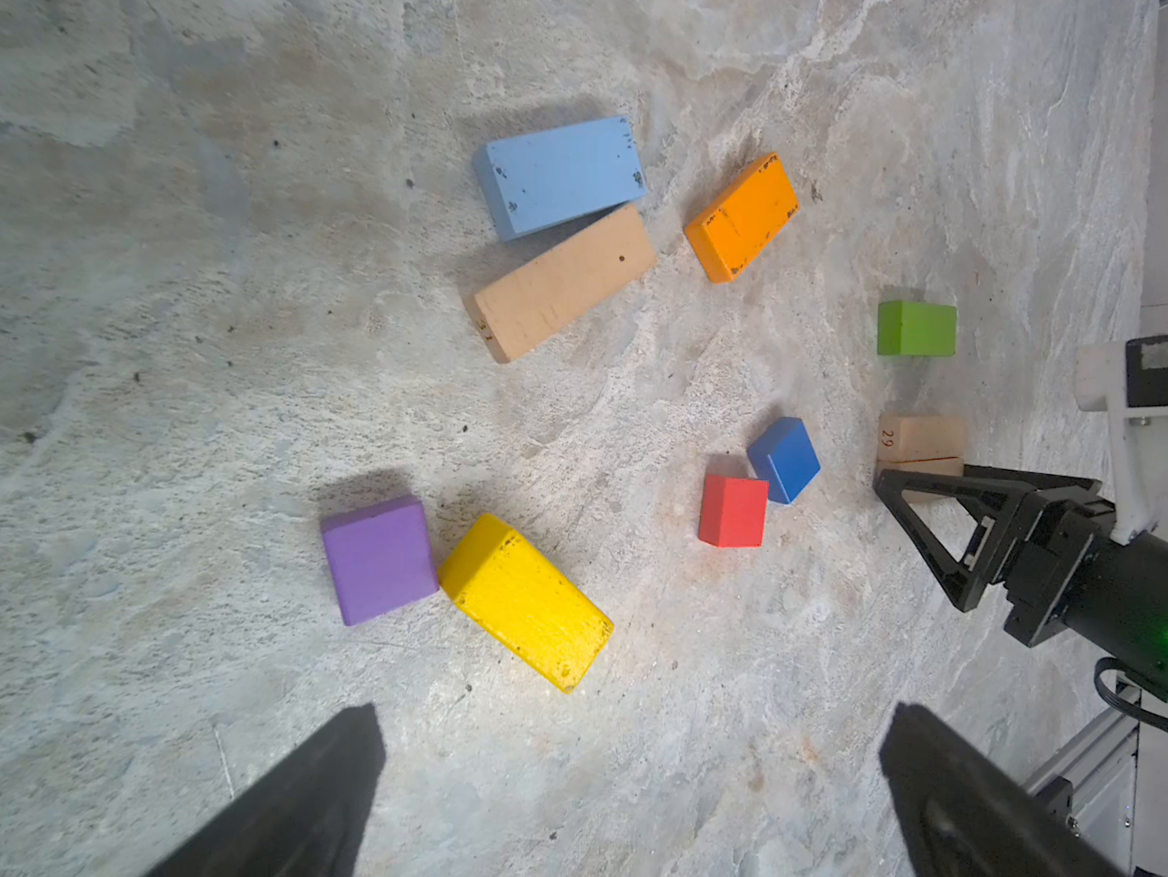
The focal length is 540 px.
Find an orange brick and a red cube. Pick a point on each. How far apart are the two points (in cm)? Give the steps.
Orange brick: pixel (743, 215), depth ≈ 24.5 cm
Red cube: pixel (735, 511), depth ≈ 25.2 cm
Gap across the image ≈ 12.6 cm
Depth gap = 25.2 - 24.5 = 0.7 cm
Total distance = √(gap across the image² + depth gap²) = √(12.6² + 0.7²) = 12.6 cm
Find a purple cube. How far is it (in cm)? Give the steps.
Location: (379, 560)
Edges: (367, 507), (396, 609)
Size in pixels = √((396 - 367)² + (609 - 507)²) = 106 px
Real size ≈ 3.2 cm
Depth = focal length × real size / size in pixels = 540 × 3.2 / 106 = 16.3 cm
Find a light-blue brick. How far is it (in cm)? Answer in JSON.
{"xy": [560, 175], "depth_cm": 19.6}
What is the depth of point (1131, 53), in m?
0.512
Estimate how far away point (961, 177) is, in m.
0.367
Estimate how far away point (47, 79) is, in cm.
13.6
